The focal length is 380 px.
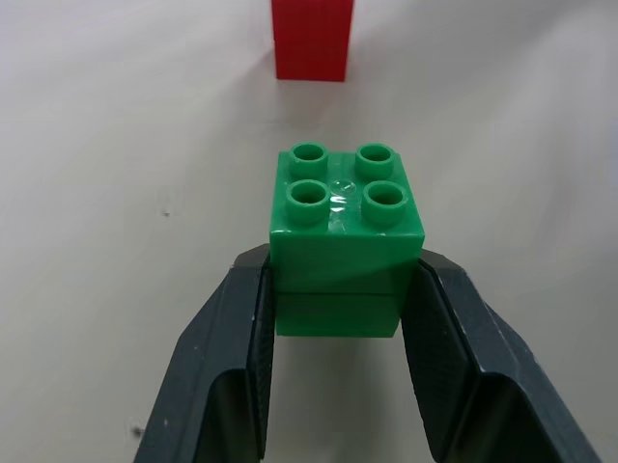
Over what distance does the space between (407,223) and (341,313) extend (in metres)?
0.028

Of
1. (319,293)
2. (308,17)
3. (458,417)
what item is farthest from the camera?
(308,17)

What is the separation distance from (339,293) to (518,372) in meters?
0.038

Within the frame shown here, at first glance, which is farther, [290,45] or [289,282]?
[290,45]

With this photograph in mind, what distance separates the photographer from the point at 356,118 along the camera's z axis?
0.167 metres

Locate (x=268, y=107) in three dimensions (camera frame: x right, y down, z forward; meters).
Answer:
(-0.018, -0.057, 0.174)

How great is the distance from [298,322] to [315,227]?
0.092ft

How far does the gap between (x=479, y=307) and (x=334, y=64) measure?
0.467ft

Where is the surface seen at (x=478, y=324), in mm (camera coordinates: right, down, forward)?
(28, 15, 62)

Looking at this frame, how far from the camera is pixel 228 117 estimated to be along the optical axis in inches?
6.77

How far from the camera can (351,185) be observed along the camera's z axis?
3.42 inches

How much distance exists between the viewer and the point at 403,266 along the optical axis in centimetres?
7.9

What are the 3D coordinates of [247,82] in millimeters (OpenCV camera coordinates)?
(-30, -73, 183)

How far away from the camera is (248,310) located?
65mm

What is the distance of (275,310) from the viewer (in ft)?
0.292

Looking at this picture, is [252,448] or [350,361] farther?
[350,361]

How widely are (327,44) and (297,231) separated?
12.4 centimetres

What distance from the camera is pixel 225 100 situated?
17.7 centimetres

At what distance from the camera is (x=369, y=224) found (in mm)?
77

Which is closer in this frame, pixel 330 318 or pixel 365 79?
pixel 330 318

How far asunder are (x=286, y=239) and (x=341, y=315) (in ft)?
0.085

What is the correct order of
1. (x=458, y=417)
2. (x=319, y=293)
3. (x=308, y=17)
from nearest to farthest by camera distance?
(x=458, y=417) < (x=319, y=293) < (x=308, y=17)

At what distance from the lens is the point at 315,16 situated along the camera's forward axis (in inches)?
6.17
